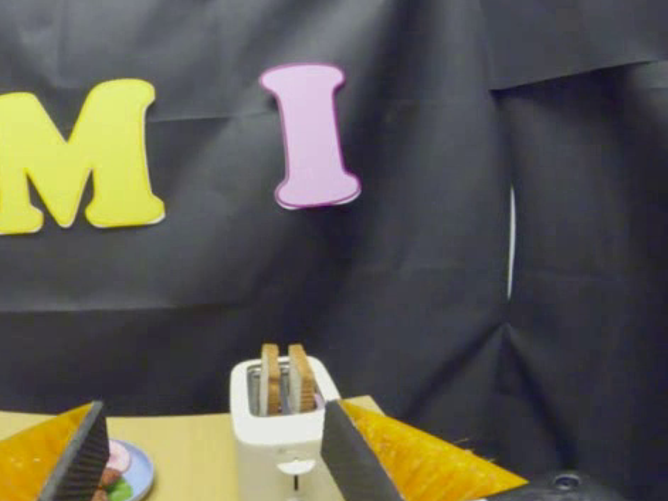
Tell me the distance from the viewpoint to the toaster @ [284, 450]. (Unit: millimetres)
Approx. 408 mm
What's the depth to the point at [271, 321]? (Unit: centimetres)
Approx. 87.0 cm
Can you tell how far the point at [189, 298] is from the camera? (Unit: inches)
Approx. 31.9 in
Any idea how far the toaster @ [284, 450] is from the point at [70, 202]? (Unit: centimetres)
Approx. 63.8 cm
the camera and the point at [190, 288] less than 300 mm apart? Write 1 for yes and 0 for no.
0
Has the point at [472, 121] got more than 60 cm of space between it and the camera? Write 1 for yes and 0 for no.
1
